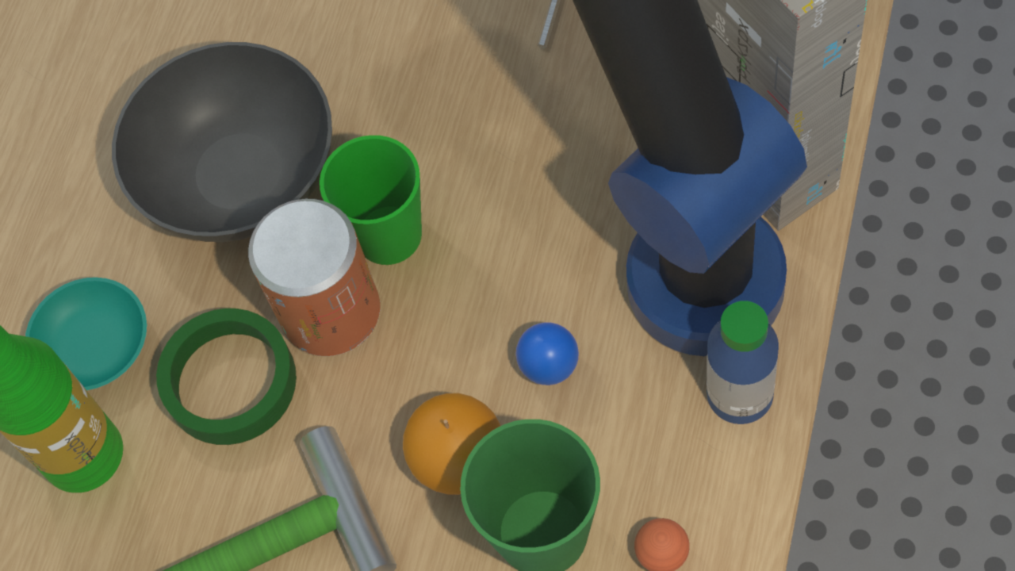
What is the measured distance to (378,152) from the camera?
4.149 ft

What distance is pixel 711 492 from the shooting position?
3.954 ft

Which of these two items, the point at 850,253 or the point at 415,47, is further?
the point at 850,253

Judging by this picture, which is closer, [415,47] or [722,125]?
[722,125]

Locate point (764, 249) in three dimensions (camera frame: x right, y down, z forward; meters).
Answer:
(0.180, -0.025, 1.242)

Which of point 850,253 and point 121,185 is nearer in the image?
point 121,185

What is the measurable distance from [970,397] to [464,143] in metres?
1.08

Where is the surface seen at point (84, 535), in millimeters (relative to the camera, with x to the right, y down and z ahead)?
(-296, 175, 1235)

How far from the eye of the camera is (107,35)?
4.651 ft

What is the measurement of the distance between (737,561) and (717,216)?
0.25 m

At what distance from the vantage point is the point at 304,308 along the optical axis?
1198 millimetres

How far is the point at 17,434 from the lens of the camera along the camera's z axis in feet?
3.76

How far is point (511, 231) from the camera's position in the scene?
4.285ft

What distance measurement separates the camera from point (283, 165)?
134.4cm

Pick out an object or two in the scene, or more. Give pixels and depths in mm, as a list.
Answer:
- bottle (741, 364): 1141 mm
- can (315, 277): 1181 mm

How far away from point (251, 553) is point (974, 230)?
4.509 ft

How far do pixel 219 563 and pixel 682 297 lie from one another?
364 millimetres

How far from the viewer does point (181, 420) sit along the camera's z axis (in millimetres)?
1239
